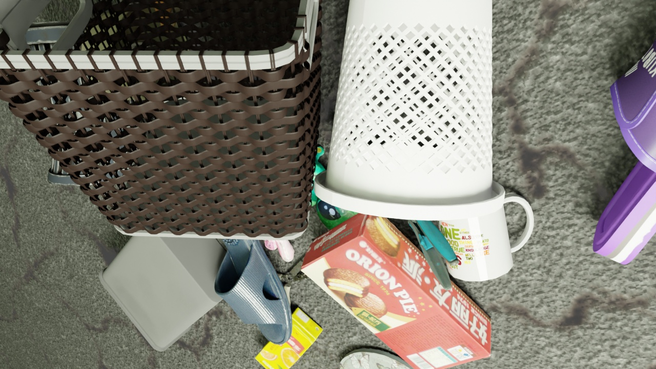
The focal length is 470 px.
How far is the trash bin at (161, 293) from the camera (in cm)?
84.7
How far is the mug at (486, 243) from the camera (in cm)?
54.3
